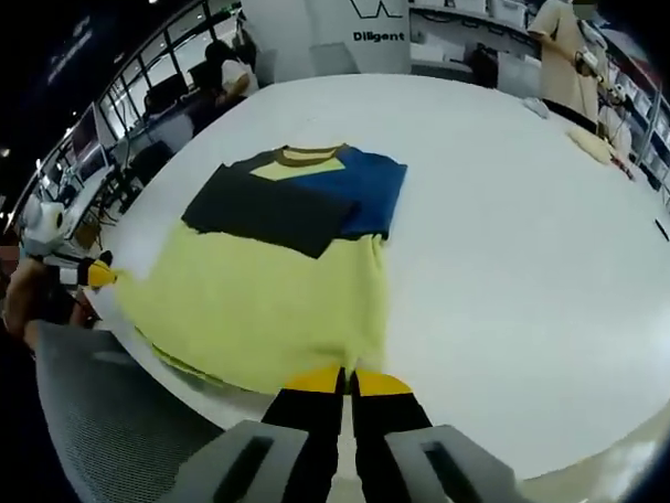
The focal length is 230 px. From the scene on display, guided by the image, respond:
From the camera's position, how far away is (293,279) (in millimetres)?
243

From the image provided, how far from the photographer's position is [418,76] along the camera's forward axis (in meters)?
0.735

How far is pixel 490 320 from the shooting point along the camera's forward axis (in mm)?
181

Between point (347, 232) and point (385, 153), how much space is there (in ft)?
0.609

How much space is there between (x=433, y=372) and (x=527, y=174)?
14.98 inches

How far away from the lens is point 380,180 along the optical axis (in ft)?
1.007

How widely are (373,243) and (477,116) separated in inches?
20.30

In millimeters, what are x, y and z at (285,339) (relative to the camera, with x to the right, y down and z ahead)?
(-47, 81, 203)

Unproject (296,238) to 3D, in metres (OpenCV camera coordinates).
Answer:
(-0.046, -0.015, 0.274)

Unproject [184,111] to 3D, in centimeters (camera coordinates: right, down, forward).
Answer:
(-133.1, -125.1, 146.6)

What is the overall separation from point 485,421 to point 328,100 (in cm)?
76.4

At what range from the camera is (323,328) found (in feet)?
0.676

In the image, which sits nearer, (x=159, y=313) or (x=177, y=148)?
(x=159, y=313)

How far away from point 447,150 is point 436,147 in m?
0.021

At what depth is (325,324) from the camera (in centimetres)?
20.8

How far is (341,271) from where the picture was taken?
24.0cm

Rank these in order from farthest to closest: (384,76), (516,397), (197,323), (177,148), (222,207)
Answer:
(177,148) → (384,76) → (222,207) → (197,323) → (516,397)

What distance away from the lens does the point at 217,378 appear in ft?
0.602

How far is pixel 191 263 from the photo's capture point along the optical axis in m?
0.285

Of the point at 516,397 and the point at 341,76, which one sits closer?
the point at 516,397

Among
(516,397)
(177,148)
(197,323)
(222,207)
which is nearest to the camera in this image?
(516,397)

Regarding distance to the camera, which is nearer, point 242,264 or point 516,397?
point 516,397

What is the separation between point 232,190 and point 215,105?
190.5 cm
